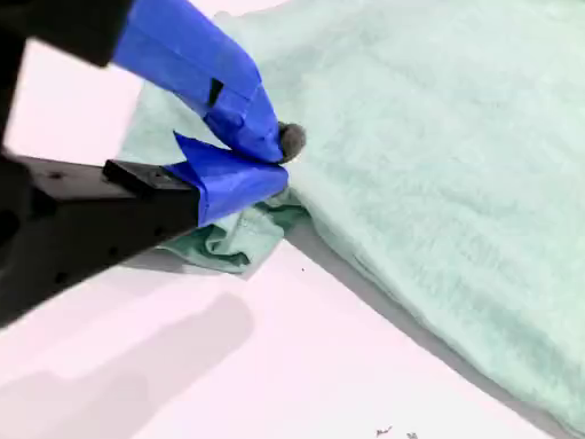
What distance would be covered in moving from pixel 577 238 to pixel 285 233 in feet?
0.318

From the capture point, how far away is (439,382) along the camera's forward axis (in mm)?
132

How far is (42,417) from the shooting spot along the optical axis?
133 mm

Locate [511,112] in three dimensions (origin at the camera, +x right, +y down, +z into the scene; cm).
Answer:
(9.2, -5.0, 20.1)

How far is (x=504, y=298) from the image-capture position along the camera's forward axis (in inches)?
5.66

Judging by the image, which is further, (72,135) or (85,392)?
(72,135)

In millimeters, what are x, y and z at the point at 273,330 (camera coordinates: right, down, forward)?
(-5, 35, 145)

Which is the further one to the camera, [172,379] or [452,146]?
[452,146]

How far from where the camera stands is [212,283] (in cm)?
15.7

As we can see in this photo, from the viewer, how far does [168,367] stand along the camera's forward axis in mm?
140

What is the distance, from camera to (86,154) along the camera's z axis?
198 mm

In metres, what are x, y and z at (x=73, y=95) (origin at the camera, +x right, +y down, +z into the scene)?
(-0.094, -0.060, 0.220)

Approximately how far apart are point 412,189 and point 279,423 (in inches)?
3.66

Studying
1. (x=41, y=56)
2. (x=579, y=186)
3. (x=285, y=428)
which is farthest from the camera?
(x=41, y=56)

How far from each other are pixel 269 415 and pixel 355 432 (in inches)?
0.85

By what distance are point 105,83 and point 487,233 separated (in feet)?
0.586

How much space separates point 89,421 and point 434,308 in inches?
3.72

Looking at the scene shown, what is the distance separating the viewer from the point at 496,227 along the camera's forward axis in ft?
0.533

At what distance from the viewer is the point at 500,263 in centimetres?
15.3

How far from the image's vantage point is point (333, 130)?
195 millimetres

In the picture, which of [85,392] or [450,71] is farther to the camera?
[450,71]

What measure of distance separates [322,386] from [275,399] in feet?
0.041

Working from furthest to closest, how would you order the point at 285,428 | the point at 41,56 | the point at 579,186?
the point at 41,56 > the point at 579,186 > the point at 285,428
